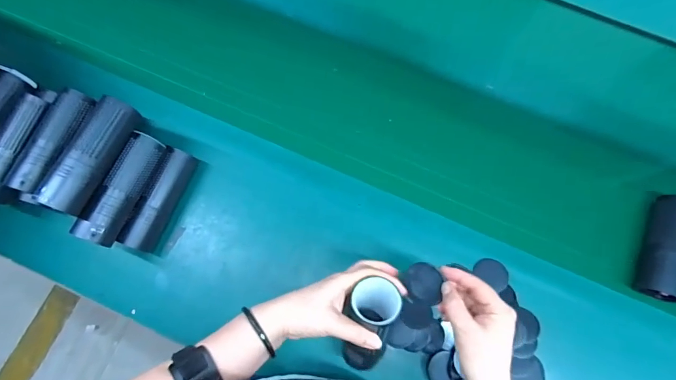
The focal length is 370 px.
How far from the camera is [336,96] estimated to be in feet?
2.285

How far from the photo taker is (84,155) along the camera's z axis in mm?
483

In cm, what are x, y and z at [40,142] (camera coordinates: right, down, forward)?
(-42.8, -6.8, 53.4)

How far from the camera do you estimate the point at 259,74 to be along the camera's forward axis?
0.701 meters

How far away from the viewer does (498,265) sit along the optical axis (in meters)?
0.591

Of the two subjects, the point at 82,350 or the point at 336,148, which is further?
the point at 82,350

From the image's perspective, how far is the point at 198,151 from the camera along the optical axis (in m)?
0.636

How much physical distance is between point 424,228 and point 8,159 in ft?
2.129

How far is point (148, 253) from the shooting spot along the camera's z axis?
0.586 meters

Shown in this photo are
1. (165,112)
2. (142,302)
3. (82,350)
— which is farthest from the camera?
(82,350)

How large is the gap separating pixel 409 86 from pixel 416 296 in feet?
1.364

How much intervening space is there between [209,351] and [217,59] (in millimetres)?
547

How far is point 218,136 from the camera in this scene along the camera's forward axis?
0.654m

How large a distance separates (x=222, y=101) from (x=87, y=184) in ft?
0.883

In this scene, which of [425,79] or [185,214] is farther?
[425,79]

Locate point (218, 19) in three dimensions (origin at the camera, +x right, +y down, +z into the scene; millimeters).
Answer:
(-268, -382, 833)

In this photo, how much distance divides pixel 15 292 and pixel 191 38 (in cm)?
116.6

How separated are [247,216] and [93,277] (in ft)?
0.852

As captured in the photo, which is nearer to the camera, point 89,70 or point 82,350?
point 89,70

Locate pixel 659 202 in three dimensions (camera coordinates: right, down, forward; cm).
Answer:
(51.3, 2.0, 59.2)

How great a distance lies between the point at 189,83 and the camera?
67.5cm

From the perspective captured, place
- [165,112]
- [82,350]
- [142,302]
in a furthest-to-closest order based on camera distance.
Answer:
[82,350] > [165,112] > [142,302]

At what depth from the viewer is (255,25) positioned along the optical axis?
0.811m
